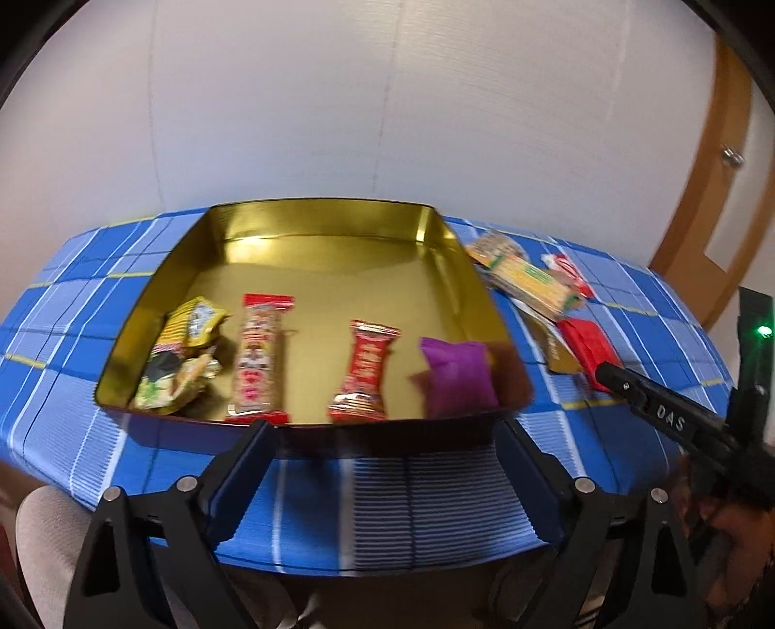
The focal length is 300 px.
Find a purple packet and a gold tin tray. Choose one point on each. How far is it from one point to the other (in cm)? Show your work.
Purple packet: pixel (461, 381), depth ≈ 18.7 cm
Gold tin tray: pixel (386, 262), depth ≈ 32.4 cm
Difference in the image plane ≈ 12.0 cm
Depth difference = 32.4 - 18.7 = 13.7 cm
Straight-line distance = √(difference in the image plane² + depth difference²) = √(12.0² + 13.7²) = 18.2 cm
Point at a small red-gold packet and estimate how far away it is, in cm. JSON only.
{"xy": [359, 398], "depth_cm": 18.3}
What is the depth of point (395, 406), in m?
0.205
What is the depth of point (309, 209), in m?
0.322
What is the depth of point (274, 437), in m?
0.107
